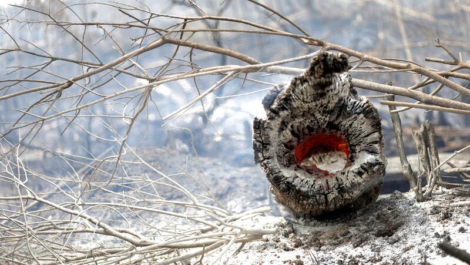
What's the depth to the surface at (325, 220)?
Approx. 1.43 metres
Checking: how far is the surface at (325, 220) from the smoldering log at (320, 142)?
Approx. 0.15 metres
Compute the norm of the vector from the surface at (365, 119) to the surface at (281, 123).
Approx. 0.16 metres
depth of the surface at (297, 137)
Approx. 1.39 metres
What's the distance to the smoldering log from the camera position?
Approx. 1.44 metres
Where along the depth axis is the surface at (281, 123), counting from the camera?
Approx. 1.37 metres
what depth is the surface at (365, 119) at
Approx. 1.35 metres
